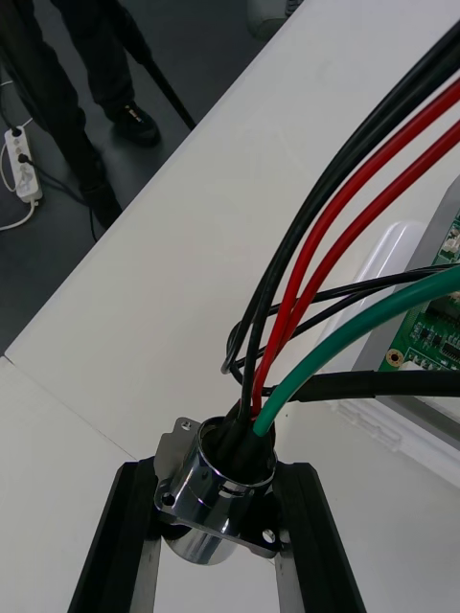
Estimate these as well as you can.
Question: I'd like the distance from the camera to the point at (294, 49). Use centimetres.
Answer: approx. 48.9 centimetres

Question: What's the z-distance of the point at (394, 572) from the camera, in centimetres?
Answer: approx. 29.4 centimetres

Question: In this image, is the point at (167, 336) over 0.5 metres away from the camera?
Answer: no

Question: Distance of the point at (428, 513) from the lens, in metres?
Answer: approx. 0.307 metres

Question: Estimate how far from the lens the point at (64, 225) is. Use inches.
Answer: approx. 46.2 inches

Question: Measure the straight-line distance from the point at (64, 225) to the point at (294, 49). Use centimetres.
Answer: approx. 91.2 centimetres

